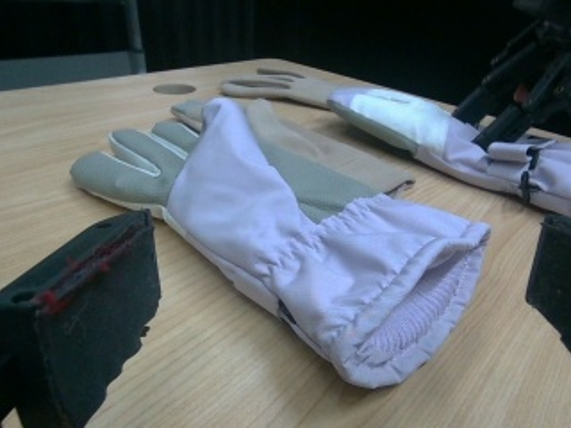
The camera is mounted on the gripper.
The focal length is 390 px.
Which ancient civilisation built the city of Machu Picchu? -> Machu Picchu was built by the Inca civilisation in the fifteenth century.
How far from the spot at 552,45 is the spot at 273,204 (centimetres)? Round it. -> Looks like 27 cm.
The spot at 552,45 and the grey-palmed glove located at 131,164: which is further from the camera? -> The spot at 552,45 is more distant.
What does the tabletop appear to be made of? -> The tabletop appears to be made of light wood or a wood-effect laminate.
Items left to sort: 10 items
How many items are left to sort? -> 10 items
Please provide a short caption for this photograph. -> Padded gloves lying on a table
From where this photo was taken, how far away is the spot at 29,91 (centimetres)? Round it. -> The depth is 44 cm.
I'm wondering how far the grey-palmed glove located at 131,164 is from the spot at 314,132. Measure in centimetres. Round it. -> I'd say 18 cm.
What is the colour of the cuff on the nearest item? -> Pale lavender
